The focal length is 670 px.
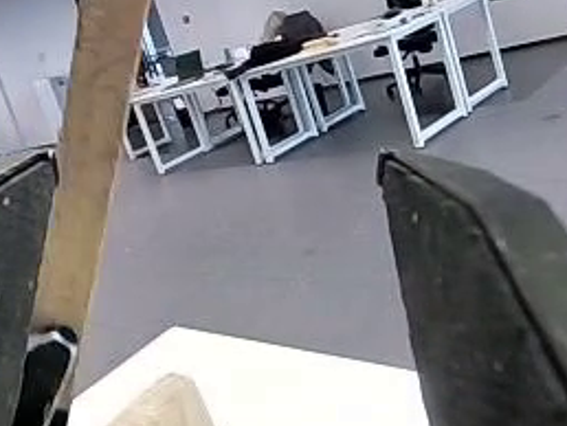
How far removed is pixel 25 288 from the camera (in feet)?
0.292

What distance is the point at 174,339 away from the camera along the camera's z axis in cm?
83.3

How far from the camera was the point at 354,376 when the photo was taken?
65.0 centimetres

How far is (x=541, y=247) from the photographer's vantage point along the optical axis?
0.070 meters
